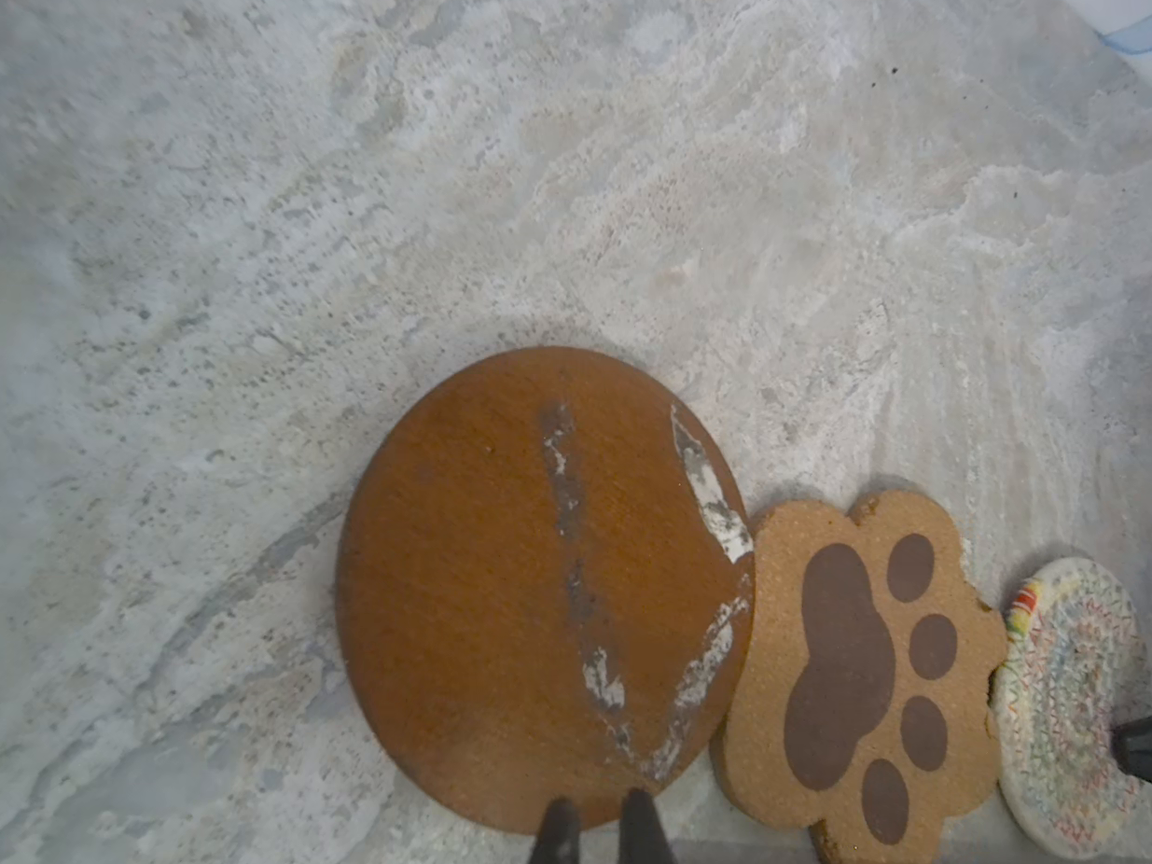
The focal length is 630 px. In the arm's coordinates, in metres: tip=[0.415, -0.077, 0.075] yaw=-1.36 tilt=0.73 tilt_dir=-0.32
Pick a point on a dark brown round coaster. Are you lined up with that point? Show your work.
Dark brown round coaster: at (544, 563)
Going straight down, the gripper lands at: (491, 750)
Gap right in the image ≈ 0.011 m
Gap up in the image ≈ 0.038 m
Image right, in the arm's axes = (cos(yaw), sin(yaw)) = (cos(-1.36), sin(-1.36)) = (0.209, -0.978)
Image up, in the arm's axes = (-sin(yaw), cos(yaw)) = (0.978, 0.209)
Move = gap right * image right + gap up * image up = 0.011 * (0.209, -0.978) + 0.038 * (0.978, 0.209) = (0.039, -0.003) m
Target = tip + move = (0.415, -0.077) + (0.039, -0.003) = (0.454, -0.080) m
Length of the move = sqrt(0.039^2 + (-0.003)^2) = 0.039 m
Lined up (within 0.02 m)? 0.039 >= 0.02, so no
